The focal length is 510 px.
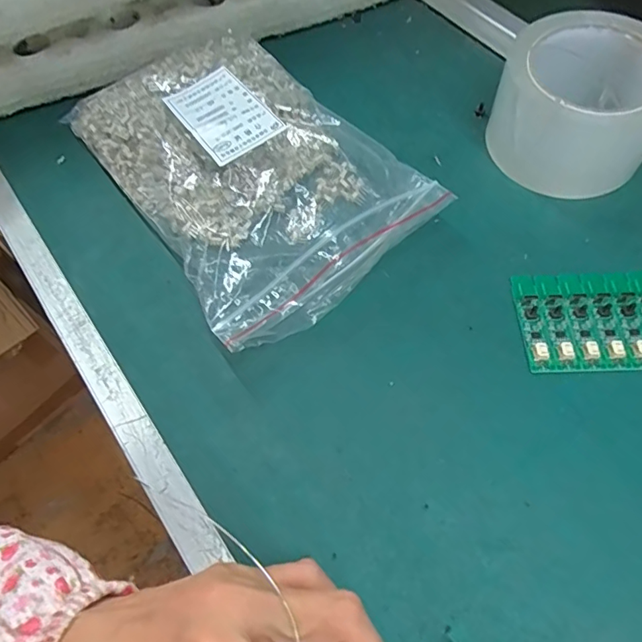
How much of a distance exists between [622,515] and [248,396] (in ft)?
0.645

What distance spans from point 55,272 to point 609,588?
13.57 inches

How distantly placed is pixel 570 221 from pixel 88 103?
13.47 inches

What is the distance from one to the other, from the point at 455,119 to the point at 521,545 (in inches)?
11.46

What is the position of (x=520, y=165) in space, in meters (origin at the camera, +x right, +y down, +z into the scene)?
(0.131, -0.103, 0.338)

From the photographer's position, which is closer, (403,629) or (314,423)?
(403,629)

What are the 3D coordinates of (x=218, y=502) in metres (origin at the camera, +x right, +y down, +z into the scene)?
(-0.050, 0.089, 0.253)

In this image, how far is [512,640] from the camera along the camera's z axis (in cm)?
22.5

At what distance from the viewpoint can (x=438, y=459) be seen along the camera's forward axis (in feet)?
0.864

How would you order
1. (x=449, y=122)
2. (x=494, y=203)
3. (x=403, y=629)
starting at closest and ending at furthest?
1. (x=403, y=629)
2. (x=494, y=203)
3. (x=449, y=122)

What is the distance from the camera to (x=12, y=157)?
1.286 feet

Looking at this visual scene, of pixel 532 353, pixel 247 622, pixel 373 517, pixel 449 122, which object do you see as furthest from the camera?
pixel 449 122

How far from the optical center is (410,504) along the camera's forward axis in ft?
0.832

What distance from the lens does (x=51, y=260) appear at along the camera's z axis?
0.327m

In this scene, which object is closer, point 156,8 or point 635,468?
point 635,468

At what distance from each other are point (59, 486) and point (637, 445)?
106.8cm

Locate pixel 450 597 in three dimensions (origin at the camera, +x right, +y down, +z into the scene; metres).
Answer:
(0.059, 0.126, 0.234)

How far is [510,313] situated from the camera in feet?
0.991

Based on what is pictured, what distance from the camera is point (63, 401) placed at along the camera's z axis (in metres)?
1.058

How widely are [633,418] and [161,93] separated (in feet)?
1.172

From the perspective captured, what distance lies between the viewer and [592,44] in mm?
337

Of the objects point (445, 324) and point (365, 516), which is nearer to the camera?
point (365, 516)

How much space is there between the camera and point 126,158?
13.76 inches
